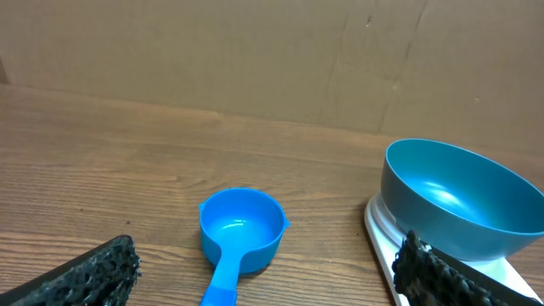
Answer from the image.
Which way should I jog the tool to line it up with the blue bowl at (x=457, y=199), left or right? It's right for the blue bowl at (x=457, y=199).
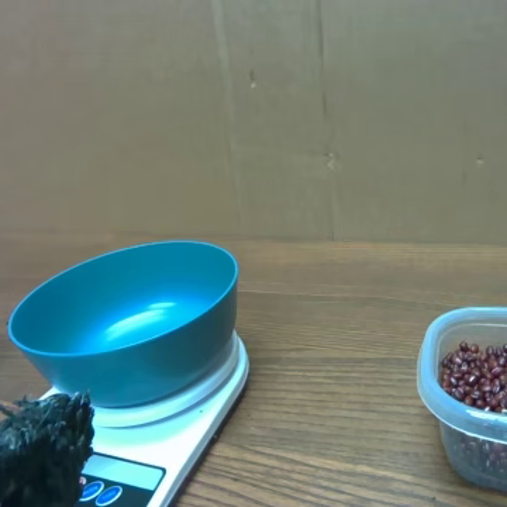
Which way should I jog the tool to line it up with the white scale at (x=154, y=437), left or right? It's left for the white scale at (x=154, y=437).
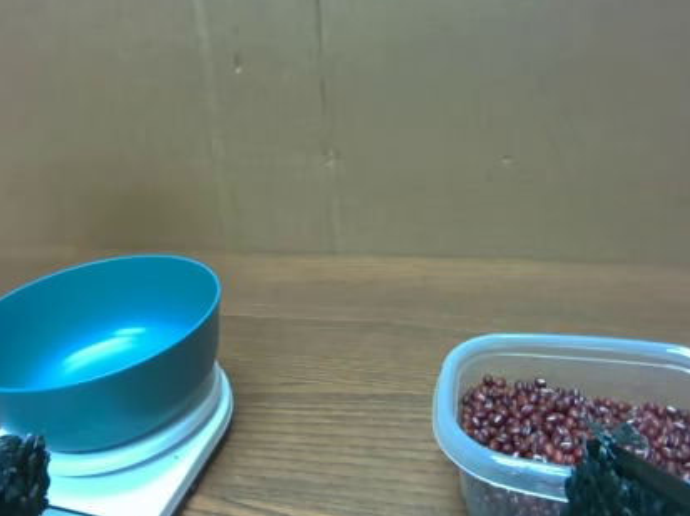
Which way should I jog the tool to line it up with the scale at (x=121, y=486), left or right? It's left for the scale at (x=121, y=486).
